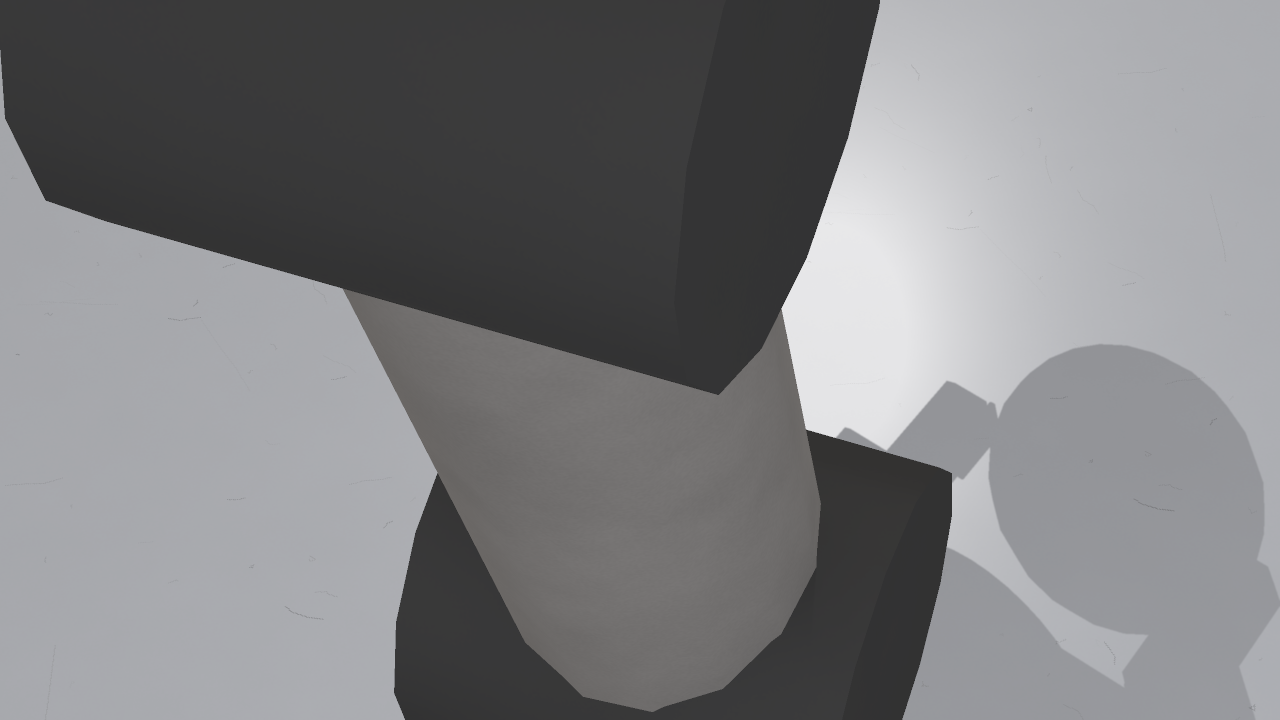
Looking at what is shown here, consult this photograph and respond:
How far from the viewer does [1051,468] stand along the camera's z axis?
2.880 ft

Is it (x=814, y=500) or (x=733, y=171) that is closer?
(x=733, y=171)

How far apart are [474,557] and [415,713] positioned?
0.153 feet

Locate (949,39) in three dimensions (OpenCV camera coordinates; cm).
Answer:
(11.0, -11.4, 101.6)

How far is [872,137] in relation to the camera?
38.63 inches

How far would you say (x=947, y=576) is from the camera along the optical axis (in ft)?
2.79

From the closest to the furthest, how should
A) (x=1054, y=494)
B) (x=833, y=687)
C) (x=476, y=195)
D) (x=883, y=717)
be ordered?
(x=476, y=195)
(x=833, y=687)
(x=883, y=717)
(x=1054, y=494)

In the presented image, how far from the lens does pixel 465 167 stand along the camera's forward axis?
0.37 m

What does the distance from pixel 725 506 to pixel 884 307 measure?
41.3cm

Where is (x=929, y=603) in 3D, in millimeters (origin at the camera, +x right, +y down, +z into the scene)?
(67, 57, 663)

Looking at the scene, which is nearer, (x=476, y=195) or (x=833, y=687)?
(x=476, y=195)

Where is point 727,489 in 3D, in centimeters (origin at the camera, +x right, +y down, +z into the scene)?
(1.6, 2.3, 51.4)

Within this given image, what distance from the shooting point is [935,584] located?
66.4 centimetres

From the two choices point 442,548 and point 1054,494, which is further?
point 1054,494

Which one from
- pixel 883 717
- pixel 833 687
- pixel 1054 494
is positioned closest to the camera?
pixel 833 687

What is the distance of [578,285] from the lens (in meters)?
0.38

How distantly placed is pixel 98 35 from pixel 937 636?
49.6cm

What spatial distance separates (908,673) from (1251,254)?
330 millimetres

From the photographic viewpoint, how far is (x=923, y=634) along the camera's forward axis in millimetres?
667

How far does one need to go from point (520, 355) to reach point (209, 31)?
3.40 inches

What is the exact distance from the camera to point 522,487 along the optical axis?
49.3 centimetres

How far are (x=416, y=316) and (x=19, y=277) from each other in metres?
0.53

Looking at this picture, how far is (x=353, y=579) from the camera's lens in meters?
0.85
